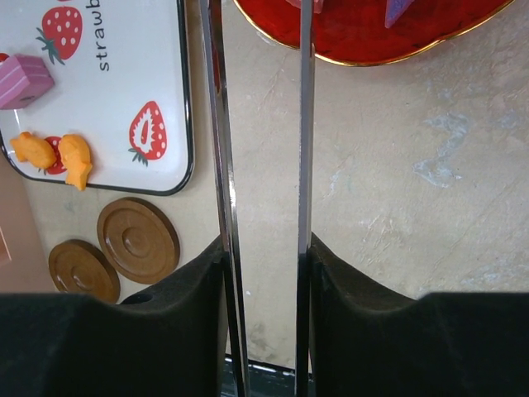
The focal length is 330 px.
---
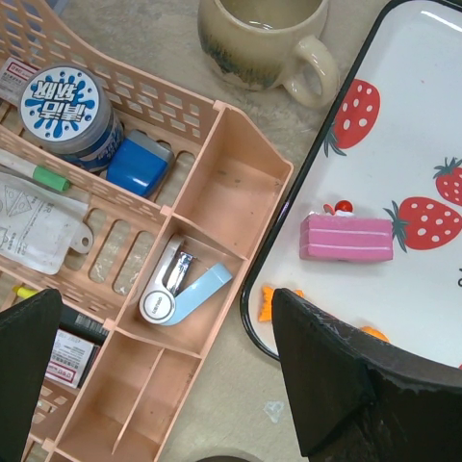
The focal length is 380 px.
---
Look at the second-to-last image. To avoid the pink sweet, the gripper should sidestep right.
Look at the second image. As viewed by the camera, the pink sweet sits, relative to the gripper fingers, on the right.
